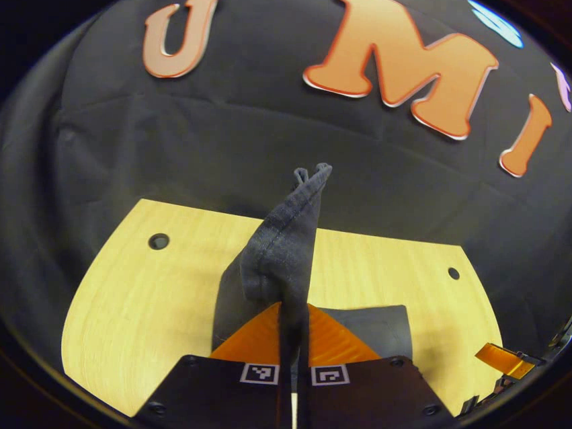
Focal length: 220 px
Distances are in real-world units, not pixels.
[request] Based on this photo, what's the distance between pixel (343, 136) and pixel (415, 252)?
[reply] distance from pixel (343, 136) to pixel (415, 252) is roughly 16.3 inches
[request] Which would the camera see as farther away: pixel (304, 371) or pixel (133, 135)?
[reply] As for pixel (304, 371) and pixel (133, 135), the farther away is pixel (133, 135).
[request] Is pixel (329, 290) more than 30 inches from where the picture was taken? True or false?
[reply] false
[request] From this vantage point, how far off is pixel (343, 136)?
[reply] In camera coordinates, pixel (343, 136) has a depth of 14.1 inches.
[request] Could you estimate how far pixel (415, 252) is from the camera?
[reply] Relative to the camera, pixel (415, 252) sits at a depth of 20.2 inches.
